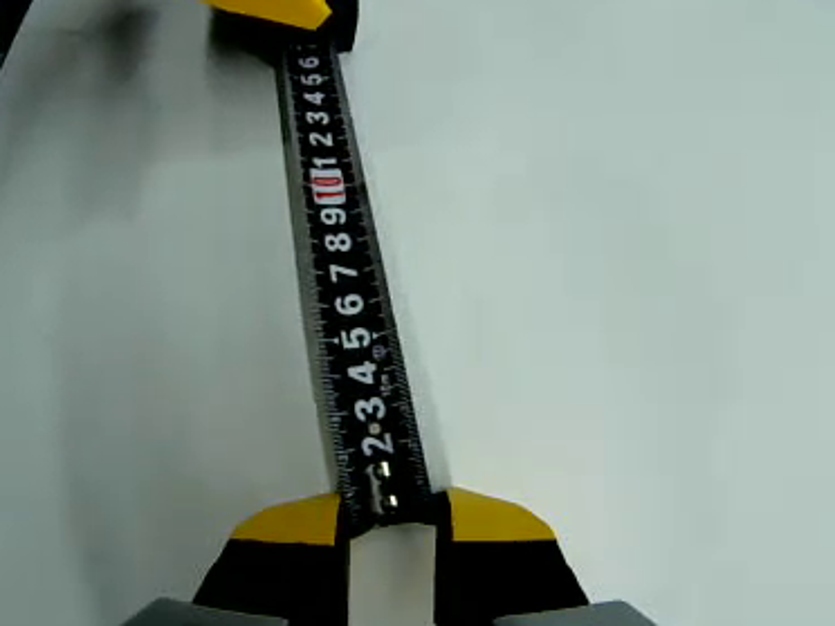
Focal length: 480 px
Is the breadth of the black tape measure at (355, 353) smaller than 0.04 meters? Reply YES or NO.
YES
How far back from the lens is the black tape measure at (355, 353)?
Maybe 0.119 meters.
